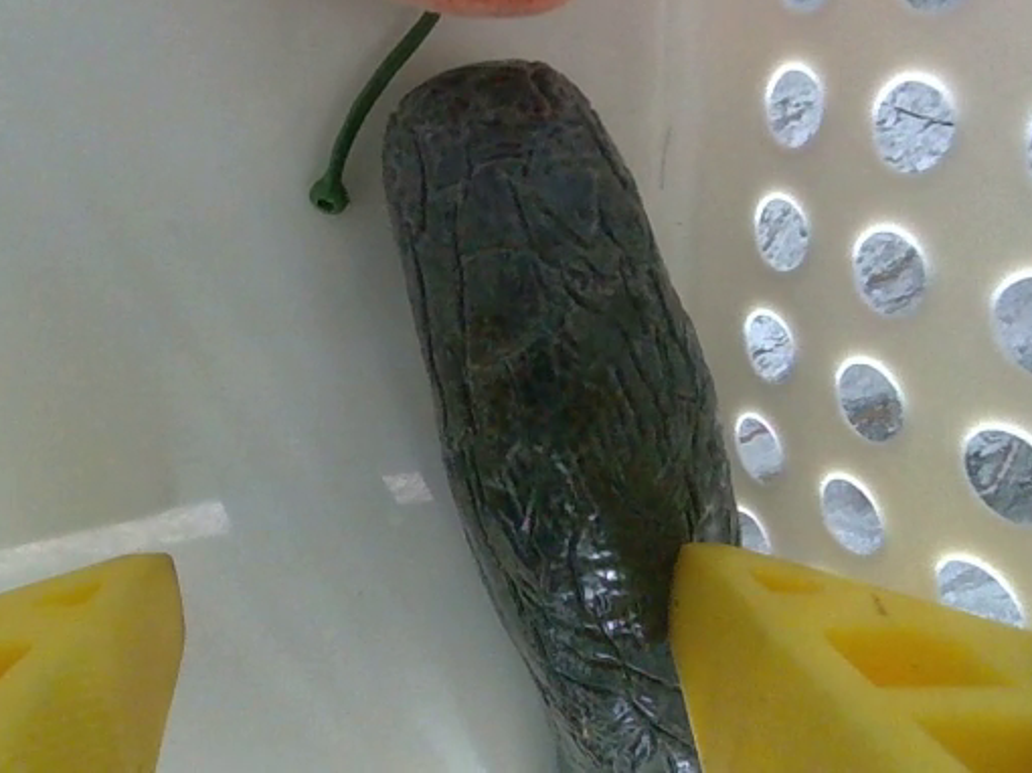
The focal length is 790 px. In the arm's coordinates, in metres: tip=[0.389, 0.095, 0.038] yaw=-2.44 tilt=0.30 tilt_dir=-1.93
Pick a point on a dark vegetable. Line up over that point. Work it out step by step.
Dark vegetable: at (557, 411)
Going straight down, the gripper lands at: (386, 496)
Gap right in the picture ≈ 0.012 m
Gap up in the picture ≈ 0.025 m
Picture right, in the arm's axes = (cos(yaw), sin(yaw)) = (cos(-2.44), sin(-2.44)) = (-0.764, -0.645)
Picture up, in the arm's axes = (-sin(yaw), cos(yaw)) = (0.645, -0.764)
Move = gap right × picture right + gap up × picture up = 0.012 × (-0.764, -0.645) + 0.025 × (0.645, -0.764) = (0.007, -0.027) m
Target = tip + move = (0.389, 0.095) + (0.007, -0.027) = (0.396, 0.068) m
Length of the move = √(0.007² + (-0.027)²) = 0.028 m
Lined up before the move (within 0.02 m)? 0.028 ≥ 0.02, so no
